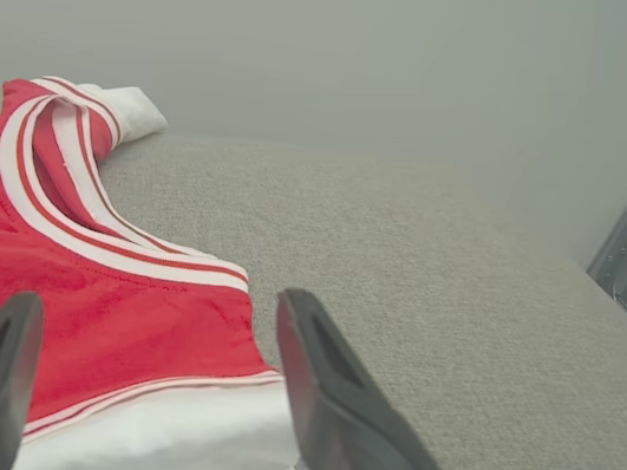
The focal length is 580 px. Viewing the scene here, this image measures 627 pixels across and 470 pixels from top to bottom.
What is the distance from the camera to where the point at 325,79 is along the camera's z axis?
2.328 feet

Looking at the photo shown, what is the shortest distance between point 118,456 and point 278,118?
0.612m

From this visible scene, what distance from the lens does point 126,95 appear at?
1.271 ft

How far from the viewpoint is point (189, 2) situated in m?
0.623

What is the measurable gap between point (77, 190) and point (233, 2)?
0.431 metres

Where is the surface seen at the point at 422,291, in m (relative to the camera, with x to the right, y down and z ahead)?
(0.051, 0.028, 0.313)

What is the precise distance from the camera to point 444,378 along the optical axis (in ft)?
0.851

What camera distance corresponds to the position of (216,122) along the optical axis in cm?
70.8

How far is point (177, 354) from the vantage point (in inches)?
8.26

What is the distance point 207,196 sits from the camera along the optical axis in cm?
33.5

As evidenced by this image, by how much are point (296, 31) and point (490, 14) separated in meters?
0.209

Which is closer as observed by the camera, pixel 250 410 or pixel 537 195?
pixel 250 410

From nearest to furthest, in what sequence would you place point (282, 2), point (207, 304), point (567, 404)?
point (207, 304) < point (567, 404) < point (282, 2)

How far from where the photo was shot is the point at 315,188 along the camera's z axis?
0.387m

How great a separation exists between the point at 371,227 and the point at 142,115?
0.171 m

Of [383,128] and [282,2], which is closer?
[282,2]

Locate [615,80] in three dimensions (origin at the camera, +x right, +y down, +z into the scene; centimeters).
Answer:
(34.0, -17.8, 79.4)

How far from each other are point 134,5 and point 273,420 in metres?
0.565

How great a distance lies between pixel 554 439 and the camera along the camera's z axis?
0.252 metres

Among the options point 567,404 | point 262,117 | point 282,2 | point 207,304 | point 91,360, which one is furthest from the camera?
point 262,117

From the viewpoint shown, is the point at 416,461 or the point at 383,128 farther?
the point at 383,128

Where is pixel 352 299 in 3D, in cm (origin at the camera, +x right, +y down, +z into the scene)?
(1.7, 3.0, 28.6)

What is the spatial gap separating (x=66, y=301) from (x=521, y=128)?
2.301 ft
